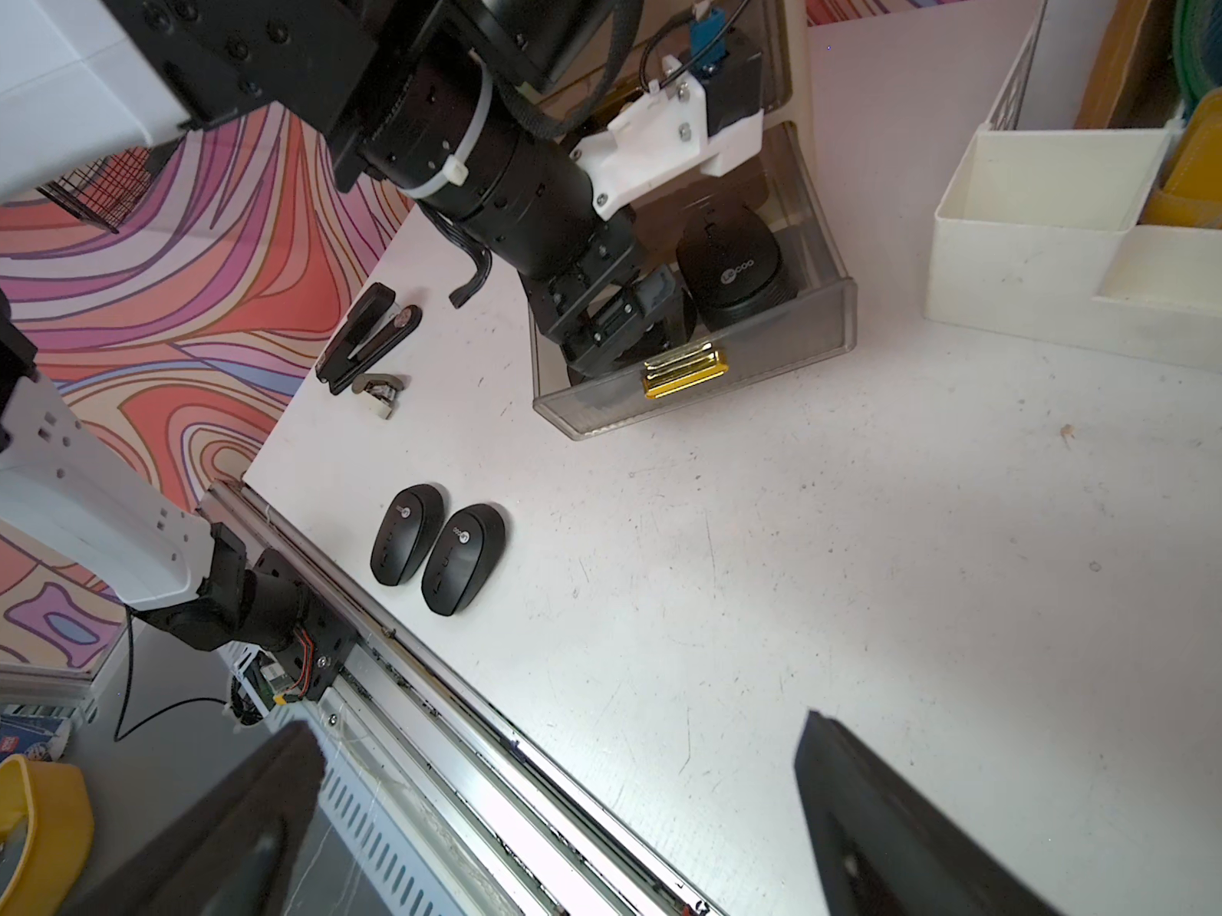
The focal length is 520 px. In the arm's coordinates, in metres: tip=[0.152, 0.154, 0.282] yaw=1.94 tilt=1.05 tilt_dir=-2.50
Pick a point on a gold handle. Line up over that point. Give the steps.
Gold handle: pixel (674, 370)
Going straight down, the gripper lands at: (764, 766)
Error right in the picture ≈ -0.005 m
Error up in the picture ≈ 0.206 m
Picture right, in the arm's axes = (cos(yaw), sin(yaw)) = (cos(1.94), sin(1.94)) = (-0.361, 0.933)
Picture up, in the arm's axes = (-sin(yaw), cos(yaw)) = (-0.933, -0.361)
Move = error right × picture right + error up × picture up = -0.005 × (-0.361, 0.933) + 0.206 × (-0.933, -0.361) = (-0.190, -0.079) m
New position = tip + move = (0.152, 0.154) + (-0.190, -0.079) = (-0.038, 0.075) m
Length of the move = √((-0.190)² + (-0.079)²) = 0.206 m
Lined up to begin with (within 0.02 m)? 0.206 ≥ 0.02, so no
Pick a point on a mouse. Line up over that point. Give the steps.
Mouse: pixel (475, 534)
Going straight down, the gripper lands at: (764, 766)
Error right in the picture ≈ -0.208 m
Error up in the picture ≈ 0.164 m
Picture right, in the arm's axes = (cos(yaw), sin(yaw)) = (cos(1.94), sin(1.94)) = (-0.361, 0.933)
Picture up, in the arm's axes = (-sin(yaw), cos(yaw)) = (-0.933, -0.361)
Move = error right × picture right + error up × picture up = -0.208 × (-0.361, 0.933) + 0.164 × (-0.933, -0.361) = (-0.078, -0.253) m
New position = tip + move = (0.152, 0.154) + (-0.078, -0.253) = (0.074, -0.099) m
Length of the move = √((-0.078)² + (-0.253)²) = 0.265 m
Lined up to begin with (within 0.02 m)? 0.265 ≥ 0.02, so no
